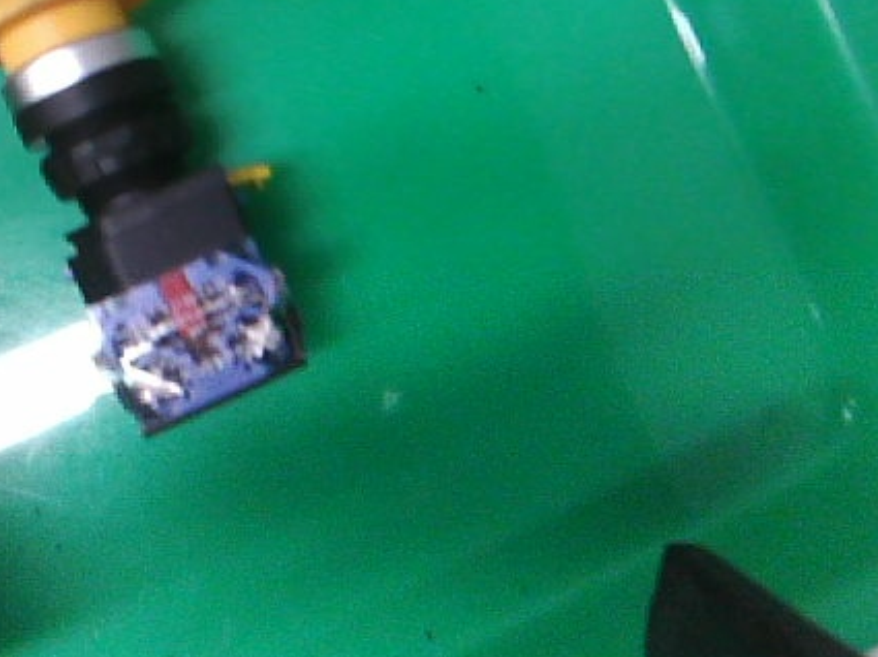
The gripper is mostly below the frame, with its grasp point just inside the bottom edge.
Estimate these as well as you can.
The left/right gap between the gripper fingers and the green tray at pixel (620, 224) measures 6.2 centimetres to the right.
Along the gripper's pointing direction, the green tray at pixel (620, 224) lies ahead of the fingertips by 11.8 centimetres.
